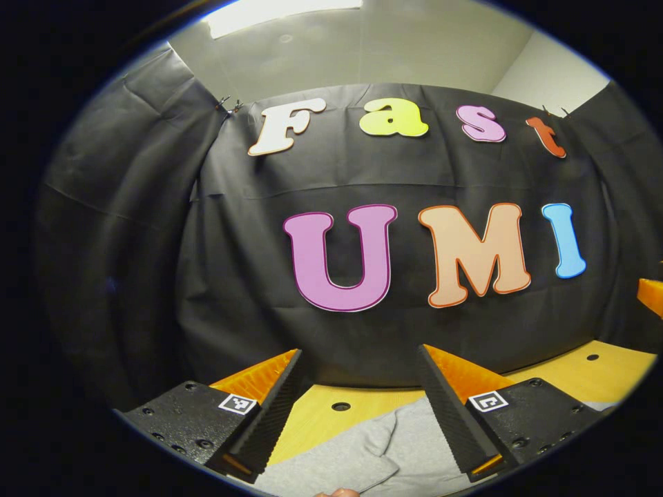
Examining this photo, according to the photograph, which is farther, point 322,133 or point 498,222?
point 322,133

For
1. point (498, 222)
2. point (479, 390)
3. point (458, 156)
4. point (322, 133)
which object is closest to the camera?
point (479, 390)

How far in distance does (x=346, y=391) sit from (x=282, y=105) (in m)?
1.238

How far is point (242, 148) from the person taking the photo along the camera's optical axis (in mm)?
729

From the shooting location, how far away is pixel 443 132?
1.903 feet

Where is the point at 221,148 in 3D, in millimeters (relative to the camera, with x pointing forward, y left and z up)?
(724, 455, 451)

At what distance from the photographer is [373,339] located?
546mm

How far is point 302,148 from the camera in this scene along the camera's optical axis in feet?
2.211

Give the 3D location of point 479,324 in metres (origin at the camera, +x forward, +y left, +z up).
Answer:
(0.468, -0.395, -0.236)

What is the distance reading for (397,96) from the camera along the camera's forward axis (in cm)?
65.3

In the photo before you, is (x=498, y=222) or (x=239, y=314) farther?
(x=239, y=314)

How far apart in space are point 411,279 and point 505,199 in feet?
1.347

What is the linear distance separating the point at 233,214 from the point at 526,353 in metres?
1.044

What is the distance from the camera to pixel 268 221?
25.32 inches

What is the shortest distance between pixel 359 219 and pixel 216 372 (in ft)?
2.297

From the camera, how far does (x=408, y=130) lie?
0.603 meters

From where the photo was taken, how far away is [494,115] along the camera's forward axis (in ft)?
1.786
